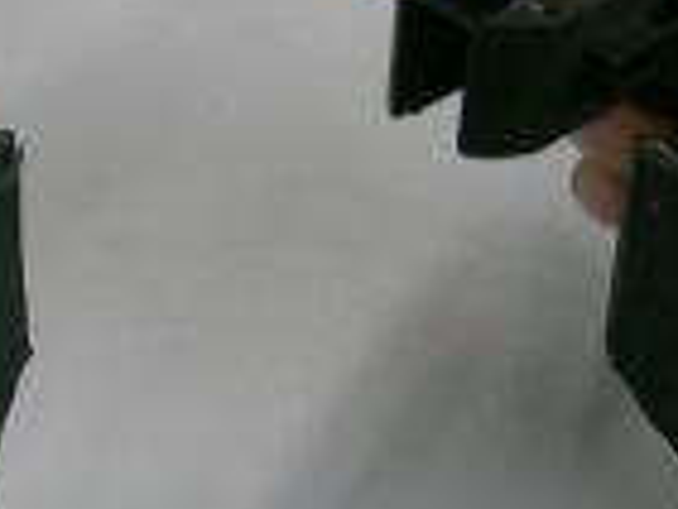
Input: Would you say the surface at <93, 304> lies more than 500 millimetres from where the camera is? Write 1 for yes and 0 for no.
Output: 0
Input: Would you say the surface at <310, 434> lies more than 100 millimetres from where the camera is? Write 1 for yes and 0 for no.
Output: 1
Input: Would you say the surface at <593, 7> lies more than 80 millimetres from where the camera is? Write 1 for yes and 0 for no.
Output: 1
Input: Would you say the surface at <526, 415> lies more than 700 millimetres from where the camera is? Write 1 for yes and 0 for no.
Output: 0
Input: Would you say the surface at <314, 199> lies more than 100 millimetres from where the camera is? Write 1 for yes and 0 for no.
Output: 1
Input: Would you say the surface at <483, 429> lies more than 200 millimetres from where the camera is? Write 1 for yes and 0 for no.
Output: 1
